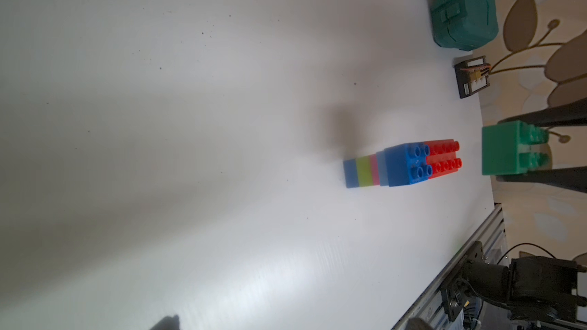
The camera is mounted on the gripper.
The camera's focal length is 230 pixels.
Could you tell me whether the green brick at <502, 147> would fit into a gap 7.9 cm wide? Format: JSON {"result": true}
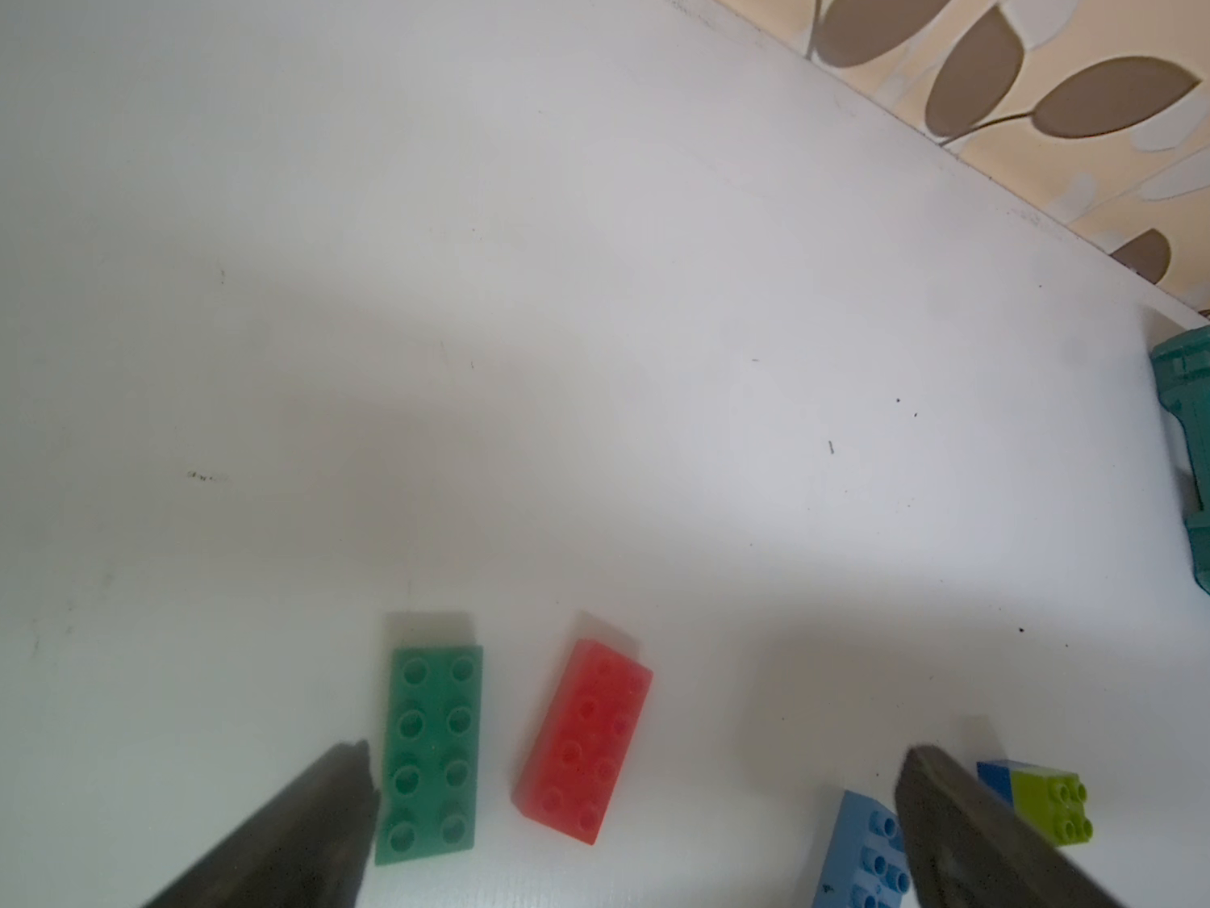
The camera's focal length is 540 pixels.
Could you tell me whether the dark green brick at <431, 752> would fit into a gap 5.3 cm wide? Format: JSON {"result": true}
